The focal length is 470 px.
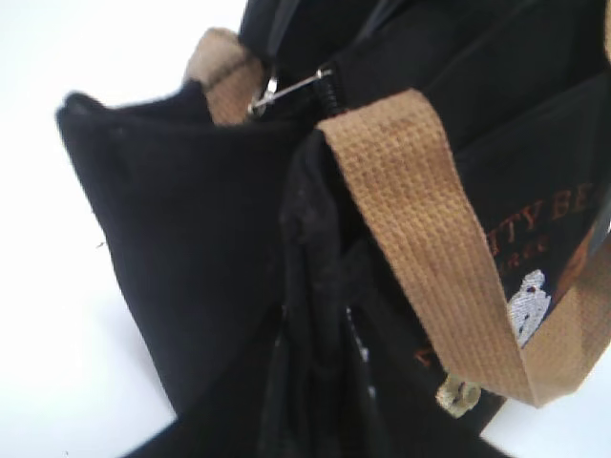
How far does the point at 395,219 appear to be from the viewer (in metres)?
0.10

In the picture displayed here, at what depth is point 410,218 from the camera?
97 millimetres

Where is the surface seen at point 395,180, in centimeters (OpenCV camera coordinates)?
(1.8, -0.7, 9.4)

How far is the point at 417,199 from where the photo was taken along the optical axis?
96 mm

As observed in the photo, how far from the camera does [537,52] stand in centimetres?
11.3

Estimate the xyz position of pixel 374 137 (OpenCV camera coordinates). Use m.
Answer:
(0.013, -0.015, 0.092)

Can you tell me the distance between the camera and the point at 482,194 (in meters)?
0.12

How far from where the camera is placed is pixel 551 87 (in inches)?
4.57

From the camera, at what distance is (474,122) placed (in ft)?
0.37

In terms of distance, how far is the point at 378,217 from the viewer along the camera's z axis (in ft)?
0.31

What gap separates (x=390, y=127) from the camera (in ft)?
0.30

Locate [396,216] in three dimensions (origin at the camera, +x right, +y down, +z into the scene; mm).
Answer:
(19, 1, 97)
